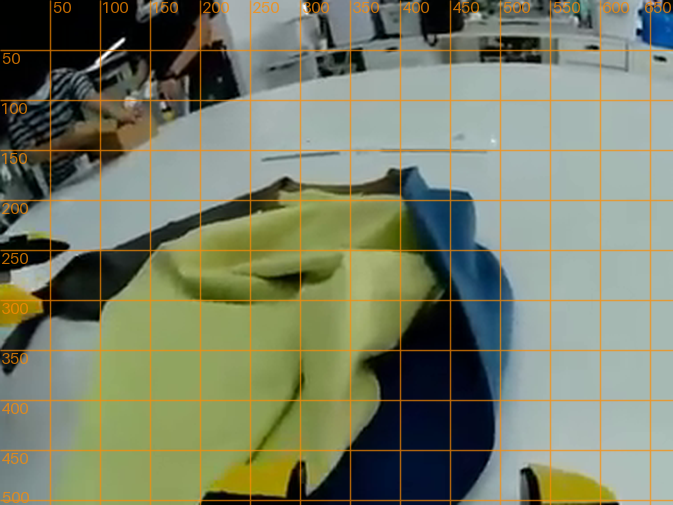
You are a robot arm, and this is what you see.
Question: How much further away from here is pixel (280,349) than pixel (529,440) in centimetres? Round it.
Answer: 7cm

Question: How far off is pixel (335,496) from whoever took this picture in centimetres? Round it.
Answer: 12cm

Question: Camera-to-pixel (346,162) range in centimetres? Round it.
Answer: 40cm

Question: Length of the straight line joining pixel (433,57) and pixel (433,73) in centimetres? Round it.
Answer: 153cm

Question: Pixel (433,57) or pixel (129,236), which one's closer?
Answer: Pixel (129,236)

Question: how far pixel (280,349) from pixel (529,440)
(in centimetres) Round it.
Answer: 12cm

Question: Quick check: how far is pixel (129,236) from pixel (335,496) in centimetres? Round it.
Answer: 41cm

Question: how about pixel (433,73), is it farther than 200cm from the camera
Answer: No

